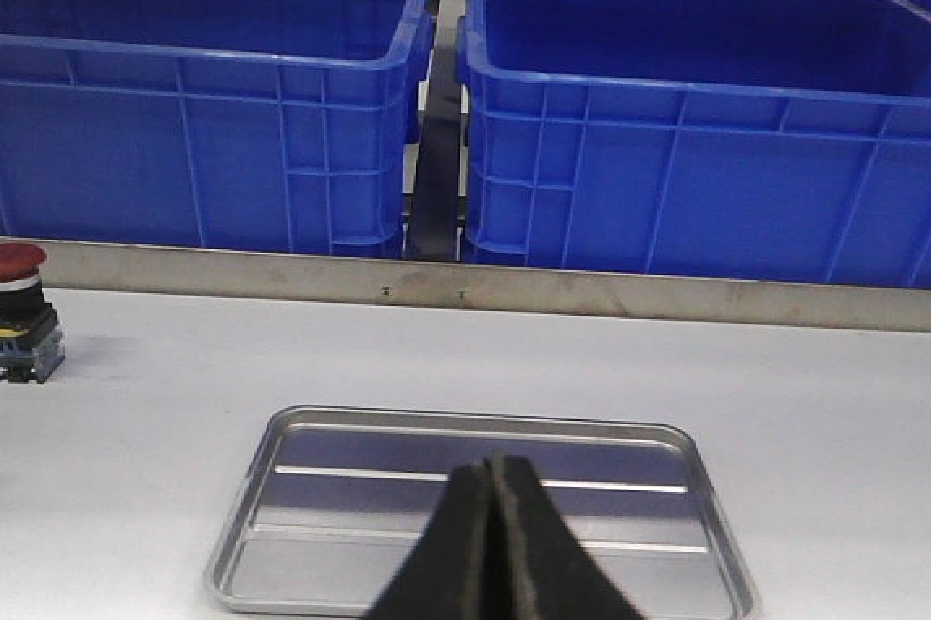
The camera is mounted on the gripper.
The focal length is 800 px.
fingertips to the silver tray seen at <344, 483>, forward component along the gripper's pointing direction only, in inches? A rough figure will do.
About 10in
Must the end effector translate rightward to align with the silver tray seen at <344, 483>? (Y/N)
N
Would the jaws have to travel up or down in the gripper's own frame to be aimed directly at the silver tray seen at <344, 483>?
Down
